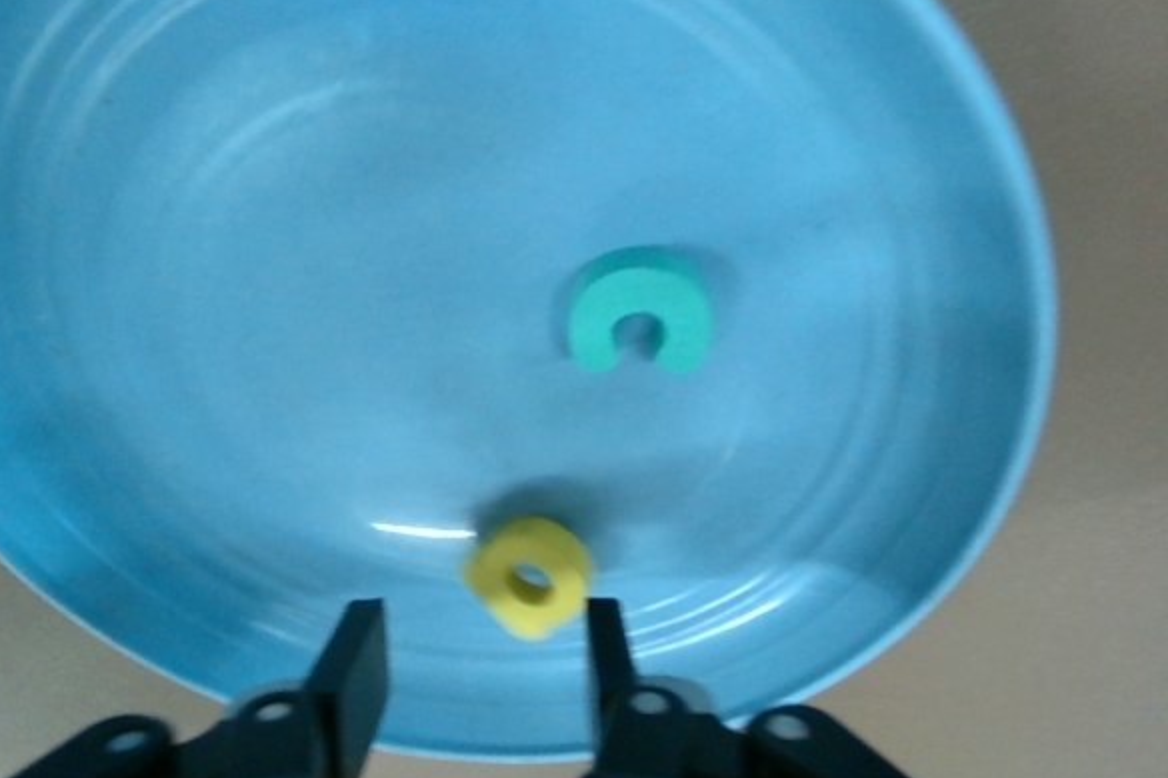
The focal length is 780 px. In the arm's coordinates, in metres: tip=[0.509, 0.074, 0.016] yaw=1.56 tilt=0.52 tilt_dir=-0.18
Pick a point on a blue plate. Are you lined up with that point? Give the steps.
Blue plate: at (273, 145)
Where the gripper would land: (491, 603)
Offset right in the picture ≈ -0.032 m
Offset up in the picture ≈ 0.102 m
Picture right, in the arm's axes = (cos(yaw), sin(yaw)) = (cos(1.56), sin(1.56)) = (0.011, 1.000)
Picture up, in the arm's axes = (-sin(yaw), cos(yaw)) = (-1.000, 0.011)
Move = offset right × picture right + offset up × picture up = -0.032 × (0.011, 1.000) + 0.102 × (-1.000, 0.011) = (-0.102, -0.031) m
Goal = tip + move = (0.509, 0.074) + (-0.102, -0.031) = (0.407, 0.043) m
Distance to move = √((-0.102)² + (-0.031)²) = 0.107 m
Lined up (within 0.02 m)? 0.107 ≥ 0.02, so no
